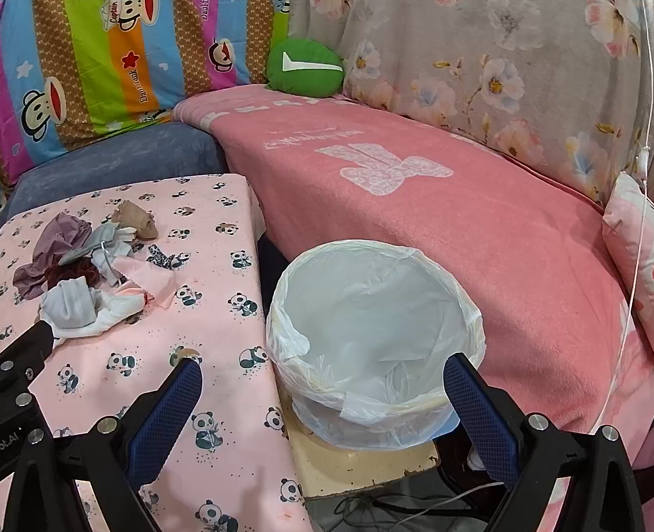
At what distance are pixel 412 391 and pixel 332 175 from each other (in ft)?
1.251

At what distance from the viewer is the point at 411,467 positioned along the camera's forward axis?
1.326 ft

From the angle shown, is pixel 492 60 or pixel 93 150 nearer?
pixel 492 60

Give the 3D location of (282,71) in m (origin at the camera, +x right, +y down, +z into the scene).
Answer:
(-0.193, -0.860, 1.115)

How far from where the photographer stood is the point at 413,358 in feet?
1.482

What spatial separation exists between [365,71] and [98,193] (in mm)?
1062

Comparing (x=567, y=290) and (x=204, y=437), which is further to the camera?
(x=567, y=290)

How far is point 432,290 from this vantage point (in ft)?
1.308

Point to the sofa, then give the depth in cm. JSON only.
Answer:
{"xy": [444, 205], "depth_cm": 48.8}

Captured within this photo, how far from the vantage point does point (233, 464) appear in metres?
0.196

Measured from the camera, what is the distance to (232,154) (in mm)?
733

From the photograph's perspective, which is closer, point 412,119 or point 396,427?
point 396,427

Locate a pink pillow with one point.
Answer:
(648, 268)

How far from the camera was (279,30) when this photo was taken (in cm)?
105.3

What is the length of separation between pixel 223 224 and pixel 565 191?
3.018 ft

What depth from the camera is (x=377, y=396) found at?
455 mm

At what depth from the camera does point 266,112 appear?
33.29 inches

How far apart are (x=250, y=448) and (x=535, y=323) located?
347mm

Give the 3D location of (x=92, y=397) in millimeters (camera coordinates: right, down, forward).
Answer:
(-234, 128, 209)
